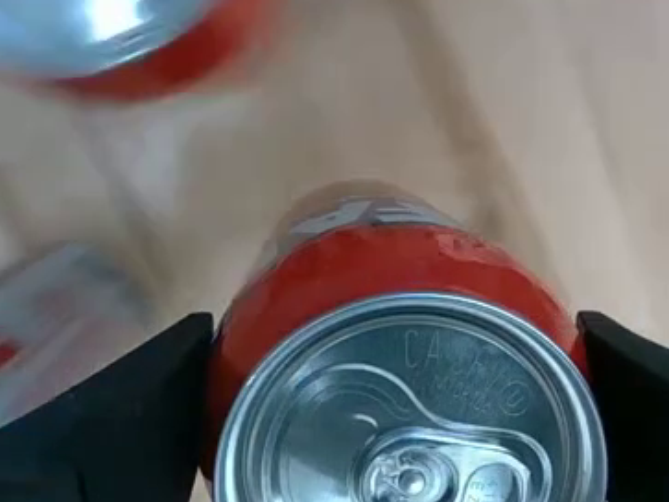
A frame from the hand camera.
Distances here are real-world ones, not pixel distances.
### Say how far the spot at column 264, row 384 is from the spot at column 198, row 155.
16.3 centimetres

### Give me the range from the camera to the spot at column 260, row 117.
22.3 centimetres

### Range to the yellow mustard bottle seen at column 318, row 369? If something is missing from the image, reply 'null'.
null

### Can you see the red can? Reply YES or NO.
YES

